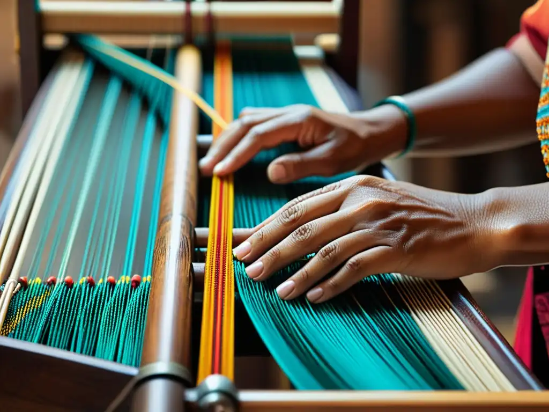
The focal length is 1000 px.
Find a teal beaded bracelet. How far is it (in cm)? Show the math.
Pixel: (409, 118)
Endpoints: (393, 95), (413, 147)
Span in the image = √((413 − 393)² + (147 − 95)²) = 56 px
True span ≈ 4.8 cm
Distance from the camera = focal length × true span / span in the image = 1000 × 4.8 / 56 = 85.7 cm
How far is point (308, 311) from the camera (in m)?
0.639
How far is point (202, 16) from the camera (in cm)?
98.8
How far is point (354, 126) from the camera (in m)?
0.820
